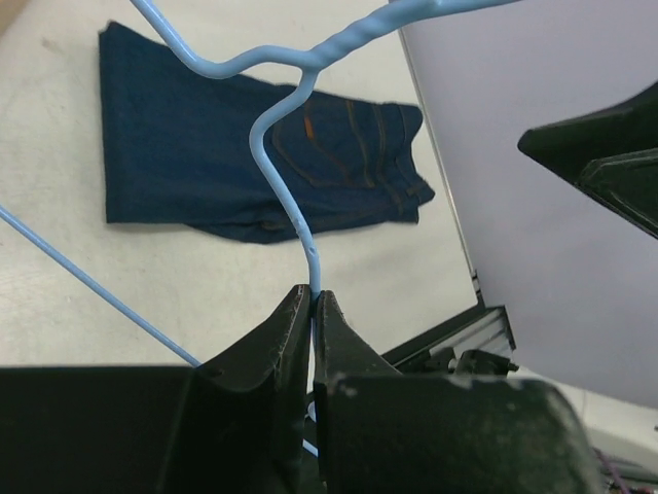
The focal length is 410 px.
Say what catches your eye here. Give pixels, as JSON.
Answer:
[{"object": "hanger", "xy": [280, 187]}]

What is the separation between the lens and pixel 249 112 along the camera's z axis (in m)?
0.513

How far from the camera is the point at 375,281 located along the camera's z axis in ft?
2.048

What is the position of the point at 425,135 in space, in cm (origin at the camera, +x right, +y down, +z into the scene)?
(19.3, -22.8, 79.1)

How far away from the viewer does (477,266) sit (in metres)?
0.861

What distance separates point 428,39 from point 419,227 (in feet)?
1.415

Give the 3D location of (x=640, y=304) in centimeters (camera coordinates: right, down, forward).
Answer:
(51.7, 8.7, 66.0)

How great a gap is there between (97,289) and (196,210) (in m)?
0.123

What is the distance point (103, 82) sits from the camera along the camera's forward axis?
15.77 inches

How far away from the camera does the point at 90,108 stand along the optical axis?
1.368 ft

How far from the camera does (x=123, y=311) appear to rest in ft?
1.283

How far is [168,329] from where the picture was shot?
1.382 ft

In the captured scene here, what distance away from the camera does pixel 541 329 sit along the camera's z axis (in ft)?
2.583

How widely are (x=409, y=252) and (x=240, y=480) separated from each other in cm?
65.6

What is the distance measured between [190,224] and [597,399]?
51.5cm

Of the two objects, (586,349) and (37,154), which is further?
(586,349)

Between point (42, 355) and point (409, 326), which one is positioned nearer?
point (42, 355)

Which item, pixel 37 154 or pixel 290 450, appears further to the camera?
pixel 37 154
